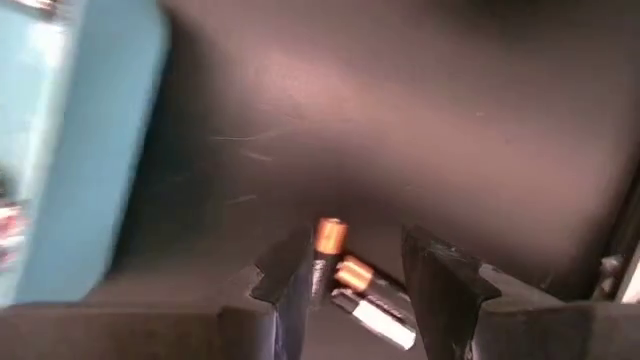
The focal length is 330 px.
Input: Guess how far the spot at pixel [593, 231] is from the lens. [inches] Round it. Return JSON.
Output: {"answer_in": 7}
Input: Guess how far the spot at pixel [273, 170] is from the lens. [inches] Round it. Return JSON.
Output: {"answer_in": 7}
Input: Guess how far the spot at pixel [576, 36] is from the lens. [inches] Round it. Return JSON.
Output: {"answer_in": 7}
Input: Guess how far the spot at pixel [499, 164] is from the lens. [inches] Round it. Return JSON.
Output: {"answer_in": 7}
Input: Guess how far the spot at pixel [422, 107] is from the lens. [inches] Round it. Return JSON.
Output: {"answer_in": 7}
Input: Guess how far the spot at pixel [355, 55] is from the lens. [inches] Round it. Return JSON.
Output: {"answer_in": 7}
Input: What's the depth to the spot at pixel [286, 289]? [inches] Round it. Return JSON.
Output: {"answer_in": 3}
